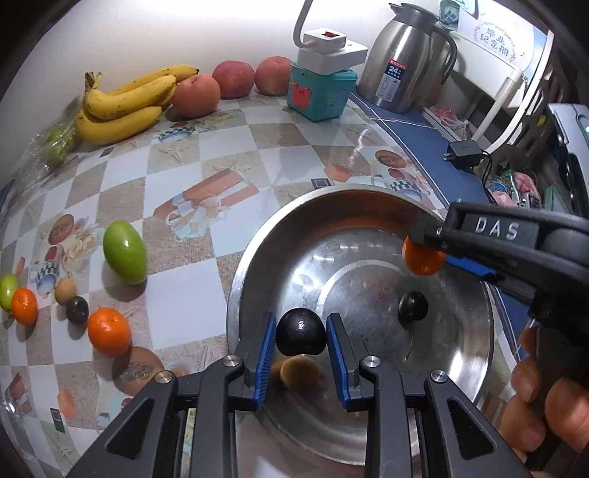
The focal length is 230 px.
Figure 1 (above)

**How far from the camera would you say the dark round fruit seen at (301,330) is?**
111 mm.

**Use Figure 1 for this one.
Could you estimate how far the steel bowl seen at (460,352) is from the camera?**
165 mm.

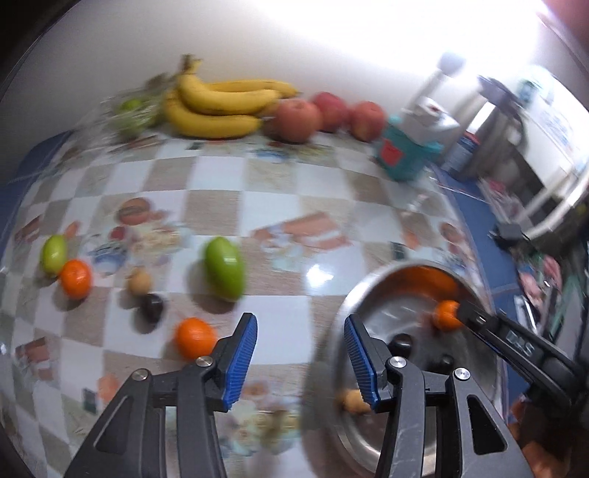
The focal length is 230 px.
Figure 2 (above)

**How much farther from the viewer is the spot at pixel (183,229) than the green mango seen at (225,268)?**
42 mm.

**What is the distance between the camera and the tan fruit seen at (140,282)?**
160 mm.

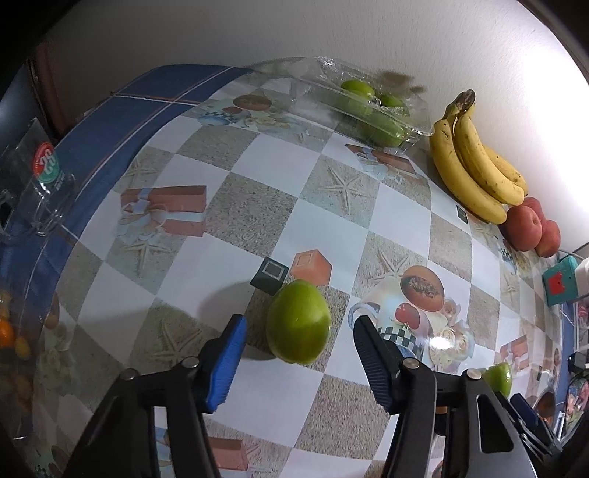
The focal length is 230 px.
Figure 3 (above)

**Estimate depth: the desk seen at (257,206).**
181 mm.

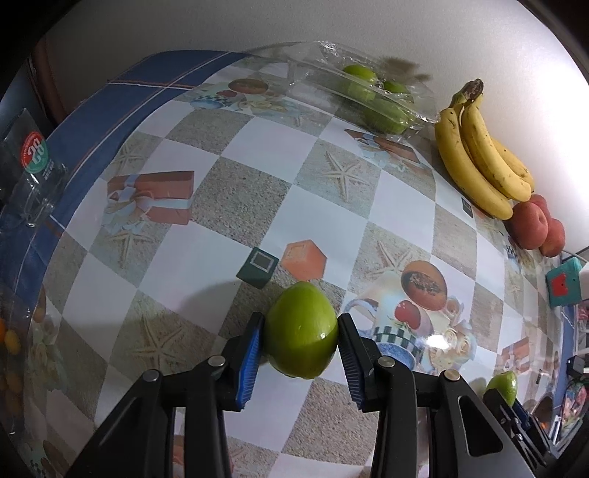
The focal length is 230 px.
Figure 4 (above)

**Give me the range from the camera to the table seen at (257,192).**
166 mm.

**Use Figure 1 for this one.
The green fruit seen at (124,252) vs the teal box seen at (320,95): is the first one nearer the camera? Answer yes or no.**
Yes.

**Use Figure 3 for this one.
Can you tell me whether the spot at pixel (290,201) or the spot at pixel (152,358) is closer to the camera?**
The spot at pixel (152,358).

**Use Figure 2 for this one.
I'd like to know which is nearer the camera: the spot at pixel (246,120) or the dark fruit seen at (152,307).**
The dark fruit seen at (152,307).

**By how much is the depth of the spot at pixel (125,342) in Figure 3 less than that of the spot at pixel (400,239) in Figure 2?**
142 mm.

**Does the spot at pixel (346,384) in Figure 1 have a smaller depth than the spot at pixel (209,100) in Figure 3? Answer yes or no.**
Yes.

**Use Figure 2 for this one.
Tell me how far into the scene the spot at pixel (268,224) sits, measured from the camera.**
237 mm.

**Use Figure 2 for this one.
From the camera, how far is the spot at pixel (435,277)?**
224 mm.

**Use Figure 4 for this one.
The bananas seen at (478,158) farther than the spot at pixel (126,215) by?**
44 mm.

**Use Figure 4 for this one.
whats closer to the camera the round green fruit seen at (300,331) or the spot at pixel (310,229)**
The round green fruit seen at (300,331).

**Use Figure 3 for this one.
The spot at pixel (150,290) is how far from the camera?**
143 mm.

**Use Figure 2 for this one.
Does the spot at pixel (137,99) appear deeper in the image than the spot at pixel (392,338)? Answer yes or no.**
Yes.

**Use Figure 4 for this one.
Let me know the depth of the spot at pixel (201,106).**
188 mm.

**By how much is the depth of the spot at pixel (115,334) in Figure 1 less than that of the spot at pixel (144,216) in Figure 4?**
34 mm.

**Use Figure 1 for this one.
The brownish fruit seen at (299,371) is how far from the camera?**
131 mm.

